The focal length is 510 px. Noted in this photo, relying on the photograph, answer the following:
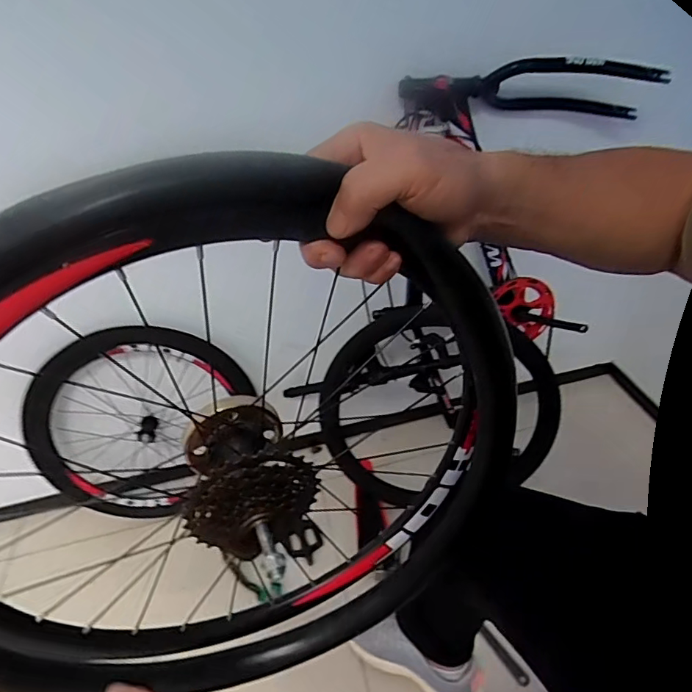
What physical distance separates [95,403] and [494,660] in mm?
1006

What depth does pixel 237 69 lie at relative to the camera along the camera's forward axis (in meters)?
0.57

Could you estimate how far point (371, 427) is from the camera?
5.054 feet

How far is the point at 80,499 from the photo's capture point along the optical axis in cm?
129.7

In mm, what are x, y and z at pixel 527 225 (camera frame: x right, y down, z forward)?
(126, -84, 358)

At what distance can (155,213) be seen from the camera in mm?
275

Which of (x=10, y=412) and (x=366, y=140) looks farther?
(x=10, y=412)

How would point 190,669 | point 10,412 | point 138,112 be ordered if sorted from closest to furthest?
point 190,669, point 138,112, point 10,412

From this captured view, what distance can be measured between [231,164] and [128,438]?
111.7cm

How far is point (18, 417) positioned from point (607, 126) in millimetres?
1358

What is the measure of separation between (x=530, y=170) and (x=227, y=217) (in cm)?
20.4

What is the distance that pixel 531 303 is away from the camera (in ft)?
3.77

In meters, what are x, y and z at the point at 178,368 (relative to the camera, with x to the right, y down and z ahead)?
(-0.388, 0.052, 1.189)

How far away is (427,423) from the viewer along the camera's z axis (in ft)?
4.96

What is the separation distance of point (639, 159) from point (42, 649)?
62.9 centimetres

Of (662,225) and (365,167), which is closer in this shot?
(365,167)

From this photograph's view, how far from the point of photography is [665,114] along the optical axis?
0.83 meters

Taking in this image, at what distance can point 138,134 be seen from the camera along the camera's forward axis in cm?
70.1

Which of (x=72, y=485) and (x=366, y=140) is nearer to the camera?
(x=366, y=140)

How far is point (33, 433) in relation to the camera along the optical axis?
1204 millimetres

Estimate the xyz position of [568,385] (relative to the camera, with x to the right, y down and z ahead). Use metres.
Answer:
(0.654, 0.116, 1.516)

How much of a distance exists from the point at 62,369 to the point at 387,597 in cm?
91.1

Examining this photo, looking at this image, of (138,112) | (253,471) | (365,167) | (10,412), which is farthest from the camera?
(10,412)
